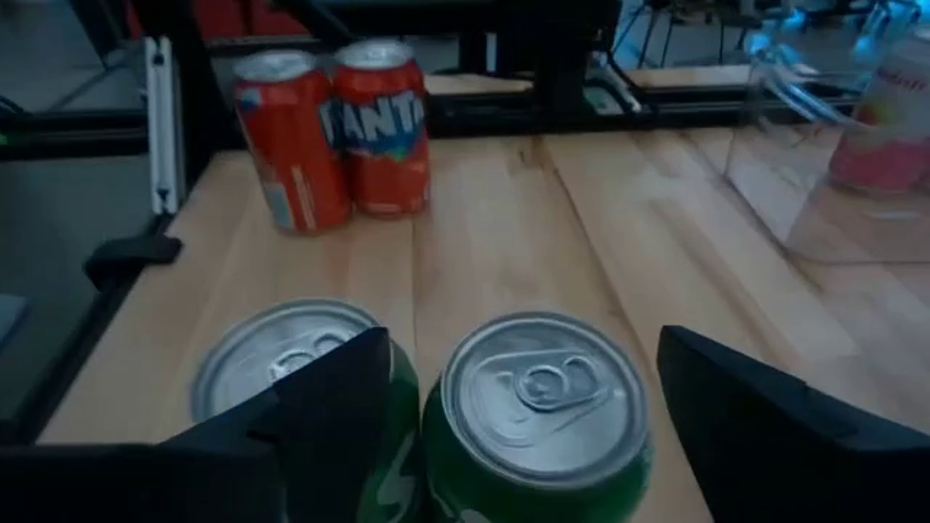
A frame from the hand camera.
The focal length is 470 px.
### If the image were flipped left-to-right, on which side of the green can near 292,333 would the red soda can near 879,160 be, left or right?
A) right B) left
B

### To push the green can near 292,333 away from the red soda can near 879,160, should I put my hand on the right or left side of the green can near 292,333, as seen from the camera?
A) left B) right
B

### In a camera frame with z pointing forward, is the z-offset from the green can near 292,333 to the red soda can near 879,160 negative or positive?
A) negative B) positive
B

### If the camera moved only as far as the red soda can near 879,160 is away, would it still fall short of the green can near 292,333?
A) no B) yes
A

